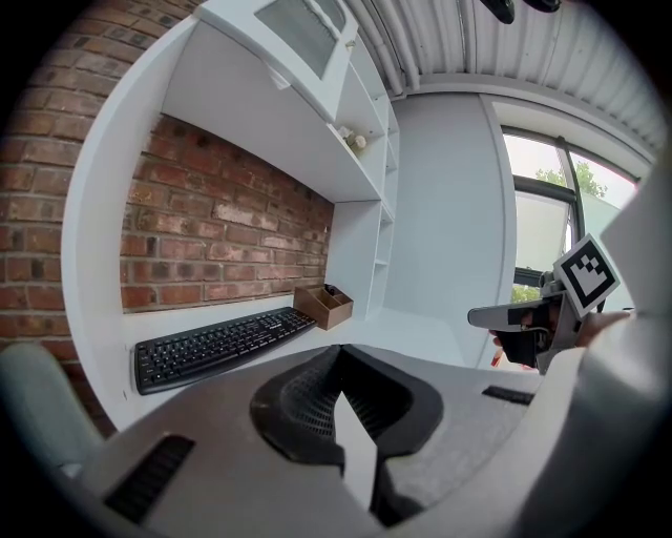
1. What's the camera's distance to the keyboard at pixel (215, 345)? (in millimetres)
264
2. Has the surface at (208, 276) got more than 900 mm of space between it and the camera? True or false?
False
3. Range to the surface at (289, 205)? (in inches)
23.6
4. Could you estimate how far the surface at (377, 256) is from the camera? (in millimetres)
894
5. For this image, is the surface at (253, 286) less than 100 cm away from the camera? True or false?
True
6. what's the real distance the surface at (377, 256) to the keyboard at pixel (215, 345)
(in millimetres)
825
